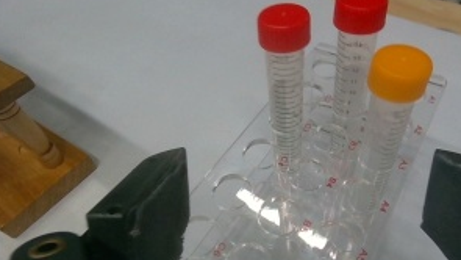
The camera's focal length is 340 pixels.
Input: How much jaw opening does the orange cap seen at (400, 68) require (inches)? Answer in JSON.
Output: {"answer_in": 0.8}
